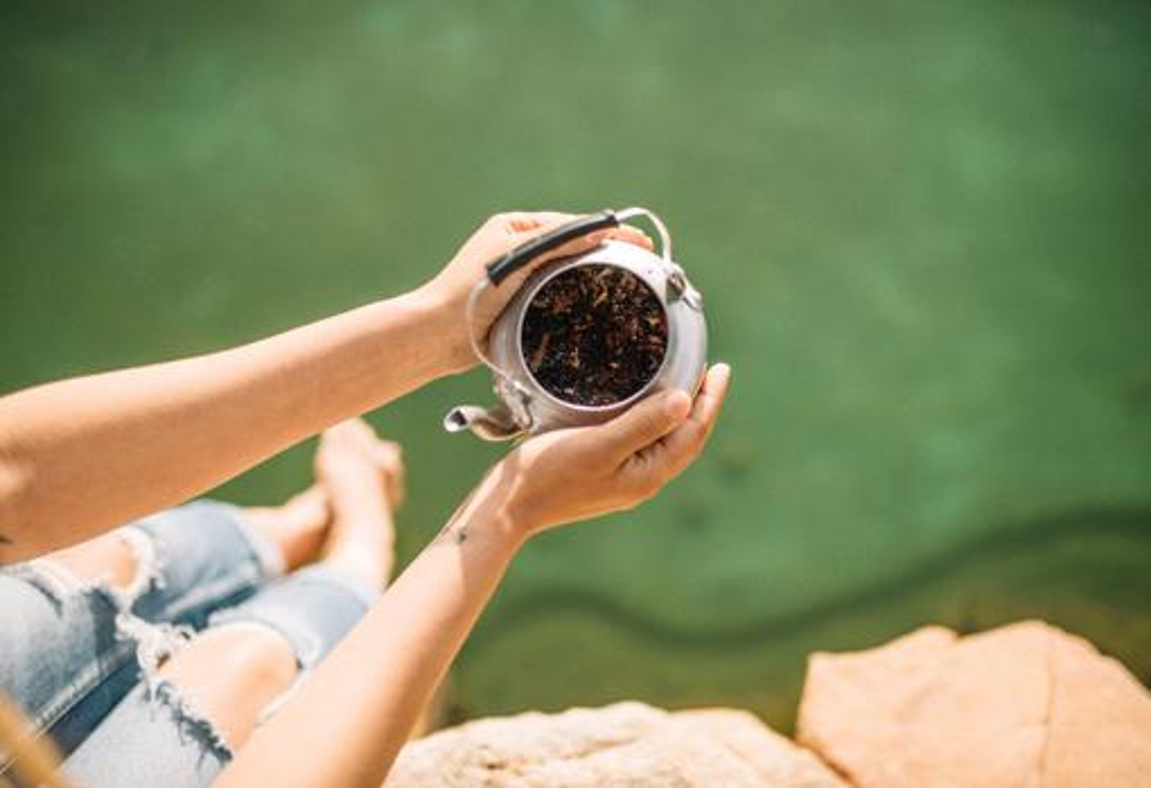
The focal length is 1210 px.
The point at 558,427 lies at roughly eight hundred twenty-four millimetres from the camera.
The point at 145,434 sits seven hundred seventy-two millimetres from the camera.
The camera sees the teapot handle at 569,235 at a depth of seven hundred ninety-nine millimetres.
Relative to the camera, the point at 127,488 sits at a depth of seven hundred seventy-four millimetres.
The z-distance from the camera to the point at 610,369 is eight hundred twenty-nine millimetres.
